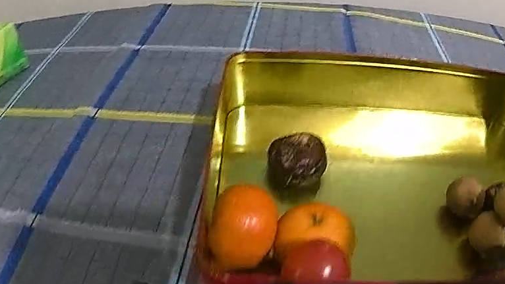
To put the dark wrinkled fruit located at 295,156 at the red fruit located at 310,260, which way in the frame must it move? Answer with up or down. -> down
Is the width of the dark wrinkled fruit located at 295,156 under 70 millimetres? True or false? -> True.
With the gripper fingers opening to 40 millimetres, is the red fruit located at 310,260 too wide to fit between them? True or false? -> False.
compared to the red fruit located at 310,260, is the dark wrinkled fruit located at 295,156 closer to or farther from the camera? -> farther
